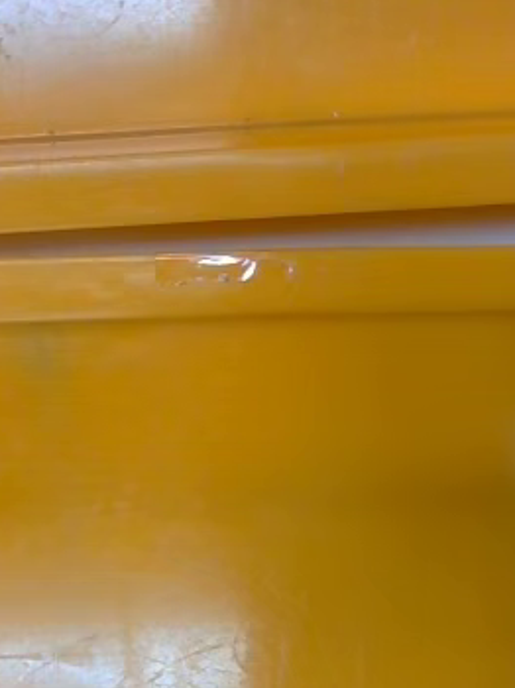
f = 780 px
<question>Camera distance of the surface at [20, 93]?
a. 0.226 metres b. 0.133 metres</question>
<answer>a</answer>
<question>How far are the surface at [195, 6] and the surface at [437, 142] from each other?
a. 0.358 metres b. 0.772 metres c. 0.077 metres d. 0.166 metres</question>
<answer>c</answer>
<question>Estimate depth: the surface at [449, 2].
a. 0.882 metres b. 0.219 metres c. 0.109 metres d. 0.440 metres</question>
<answer>b</answer>
<question>Check: the surface at [301, 496] nearer than 0.6 metres to camera?
a. Yes b. No</question>
<answer>a</answer>
